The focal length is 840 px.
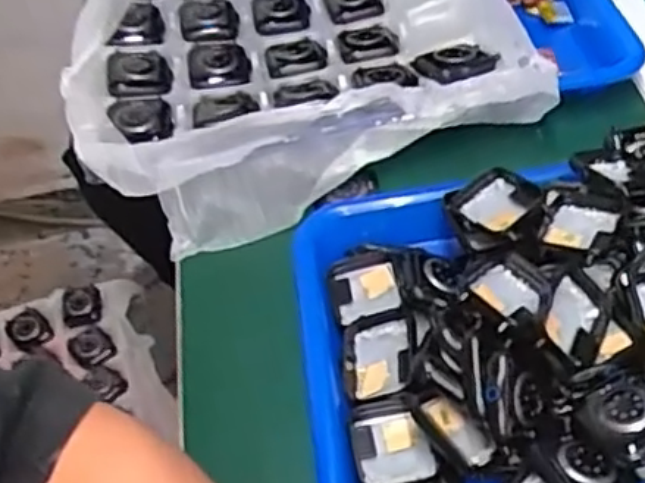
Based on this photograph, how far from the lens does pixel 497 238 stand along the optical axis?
40.4 cm

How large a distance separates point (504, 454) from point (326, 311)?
0.121 m

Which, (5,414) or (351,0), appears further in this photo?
(351,0)

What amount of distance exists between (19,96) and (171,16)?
2.887 ft

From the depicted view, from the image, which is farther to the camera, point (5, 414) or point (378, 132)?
point (378, 132)

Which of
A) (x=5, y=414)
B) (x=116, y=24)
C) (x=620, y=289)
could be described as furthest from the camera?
(x=116, y=24)

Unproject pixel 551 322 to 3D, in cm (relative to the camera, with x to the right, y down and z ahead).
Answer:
(10.2, 3.6, 36.6)

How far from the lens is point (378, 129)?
0.493 meters

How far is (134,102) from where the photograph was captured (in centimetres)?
52.7

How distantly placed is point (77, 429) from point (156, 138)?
202 millimetres

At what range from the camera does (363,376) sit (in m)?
0.396

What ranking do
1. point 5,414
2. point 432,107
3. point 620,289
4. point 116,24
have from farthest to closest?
point 116,24 > point 432,107 > point 620,289 > point 5,414

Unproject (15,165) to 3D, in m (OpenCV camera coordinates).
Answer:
(-0.500, -0.123, 1.470)

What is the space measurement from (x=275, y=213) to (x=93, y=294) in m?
0.449

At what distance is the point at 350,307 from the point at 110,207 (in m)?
0.664

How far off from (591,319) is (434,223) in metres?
0.110

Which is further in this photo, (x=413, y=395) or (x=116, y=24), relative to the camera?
(x=116, y=24)

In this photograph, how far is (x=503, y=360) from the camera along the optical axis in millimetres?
353

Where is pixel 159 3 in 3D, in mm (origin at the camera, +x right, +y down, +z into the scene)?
(-108, -160, 595)

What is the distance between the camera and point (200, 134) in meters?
0.484

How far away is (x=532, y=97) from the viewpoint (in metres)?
0.477

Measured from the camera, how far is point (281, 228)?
0.489 metres

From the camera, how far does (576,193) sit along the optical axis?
412mm
